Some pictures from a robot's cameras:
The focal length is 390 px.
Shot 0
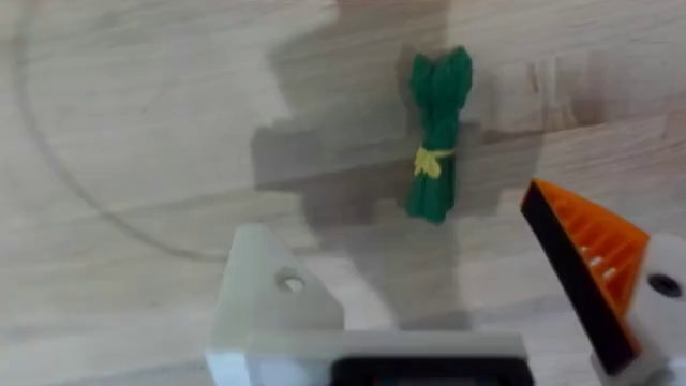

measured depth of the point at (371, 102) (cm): 22.8
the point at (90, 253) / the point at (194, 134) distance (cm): 11.0
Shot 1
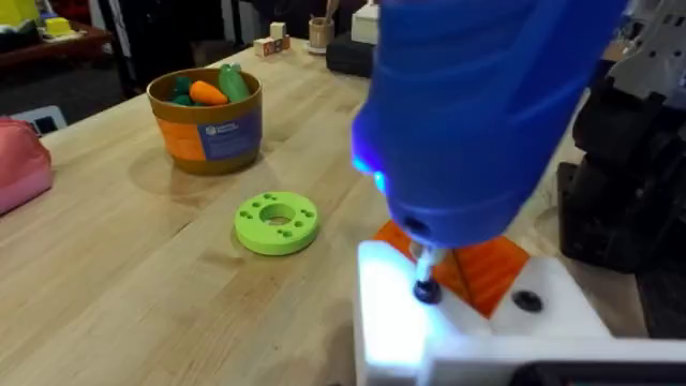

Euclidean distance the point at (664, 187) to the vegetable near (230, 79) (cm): 50.1
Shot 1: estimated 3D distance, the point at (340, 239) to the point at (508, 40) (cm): 36.2
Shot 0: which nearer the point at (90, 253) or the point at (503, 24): point at (503, 24)
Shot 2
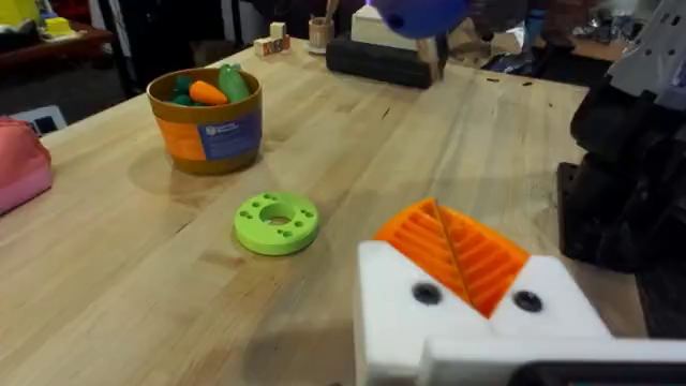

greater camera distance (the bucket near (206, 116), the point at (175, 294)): bucket near (206, 116)
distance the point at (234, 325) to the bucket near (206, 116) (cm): 24.0
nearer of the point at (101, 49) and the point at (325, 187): point at (325, 187)
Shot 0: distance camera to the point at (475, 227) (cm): 26.9
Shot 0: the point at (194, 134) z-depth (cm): 22.9
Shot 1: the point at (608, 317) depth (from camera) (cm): 35.1
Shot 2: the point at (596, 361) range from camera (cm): 8.0
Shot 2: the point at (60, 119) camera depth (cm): 137.6
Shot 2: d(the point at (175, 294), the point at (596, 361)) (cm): 34.3
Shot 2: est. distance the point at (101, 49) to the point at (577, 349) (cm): 408.7
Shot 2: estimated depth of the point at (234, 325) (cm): 33.0
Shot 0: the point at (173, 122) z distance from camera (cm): 22.6
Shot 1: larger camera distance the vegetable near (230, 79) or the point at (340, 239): vegetable near (230, 79)
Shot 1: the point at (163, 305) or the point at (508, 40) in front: point at (508, 40)
